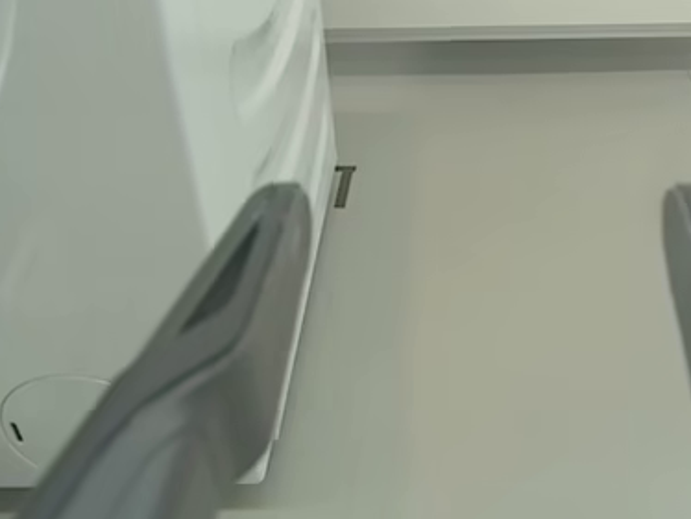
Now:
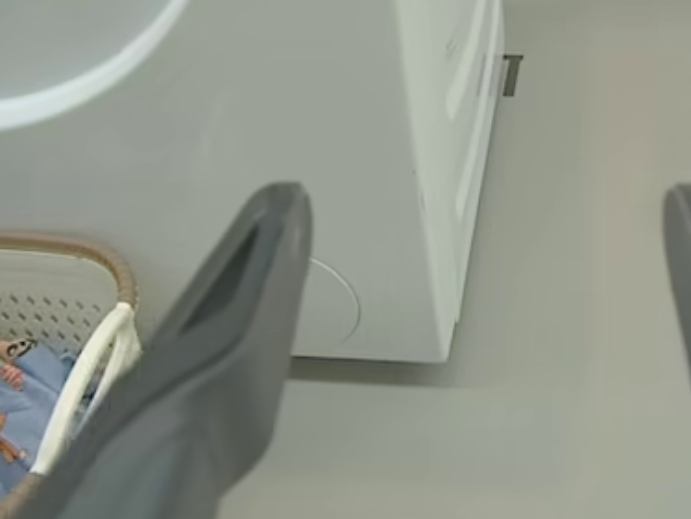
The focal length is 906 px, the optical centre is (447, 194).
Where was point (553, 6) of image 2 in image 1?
[386, 118]
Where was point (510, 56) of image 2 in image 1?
[343, 167]
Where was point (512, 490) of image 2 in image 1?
out of view
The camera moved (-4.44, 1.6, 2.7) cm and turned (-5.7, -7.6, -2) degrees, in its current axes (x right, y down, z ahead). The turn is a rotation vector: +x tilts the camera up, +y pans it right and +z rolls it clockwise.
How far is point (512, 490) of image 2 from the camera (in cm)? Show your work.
In image 1: out of view, so can't triangulate
Estimated depth ≈ 58.0 cm
